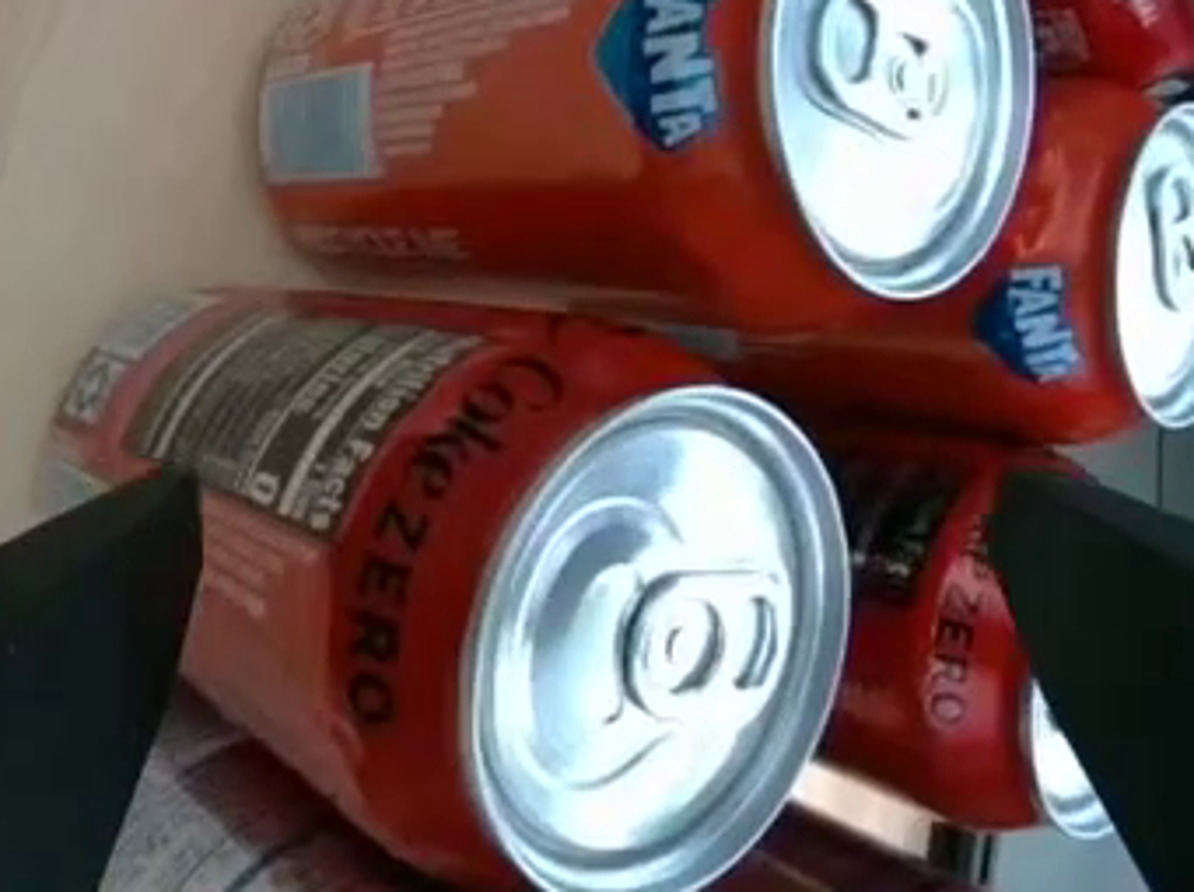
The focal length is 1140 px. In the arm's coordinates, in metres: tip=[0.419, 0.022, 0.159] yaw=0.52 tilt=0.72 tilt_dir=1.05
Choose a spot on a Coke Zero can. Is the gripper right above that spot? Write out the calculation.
Coke Zero can: pixel (530, 592)
Where the gripper would land: (606, 503)
Error right in the picture ≈ -0.008 m
Error up in the picture ≈ -0.007 m
Picture right, in the arm's axes = (cos(yaw), sin(yaw)) = (cos(0.52), sin(0.52)) = (0.868, 0.497)
Picture up, in the arm's axes = (-sin(yaw), cos(yaw)) = (-0.497, 0.868)
Move = error right × picture right + error up × picture up = -0.008 × (0.868, 0.497) + (-0.007) × (-0.497, 0.868) = (-0.003, -0.010) m
Goal = tip + move = (0.419, 0.022) + (-0.003, -0.010) = (0.416, 0.012) m
Length of the move = √((-0.003)² + (-0.010)²) = 0.010 m
Lined up (within 0.02 m)? 0.010 < 0.02, so yes
